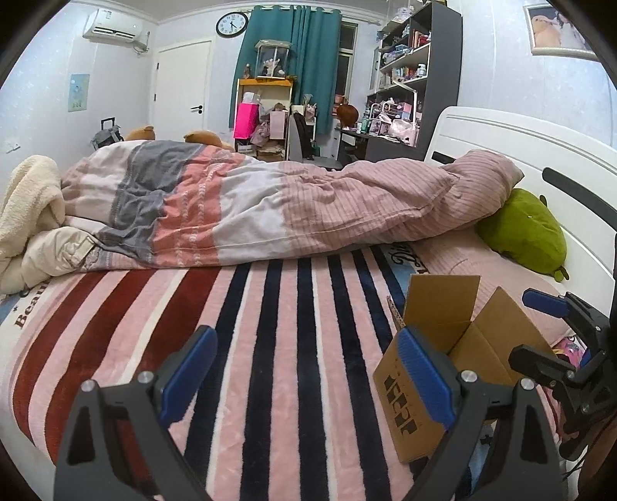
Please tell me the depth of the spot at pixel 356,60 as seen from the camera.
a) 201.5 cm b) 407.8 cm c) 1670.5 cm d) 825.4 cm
a) 201.5 cm
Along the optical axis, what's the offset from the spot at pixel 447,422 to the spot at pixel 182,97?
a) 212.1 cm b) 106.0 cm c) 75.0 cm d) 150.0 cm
a) 212.1 cm
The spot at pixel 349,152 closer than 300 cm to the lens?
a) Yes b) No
a) Yes
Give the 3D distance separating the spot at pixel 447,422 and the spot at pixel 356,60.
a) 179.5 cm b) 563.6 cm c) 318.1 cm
c) 318.1 cm
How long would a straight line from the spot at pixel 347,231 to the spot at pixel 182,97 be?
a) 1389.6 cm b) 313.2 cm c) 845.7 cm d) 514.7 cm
b) 313.2 cm
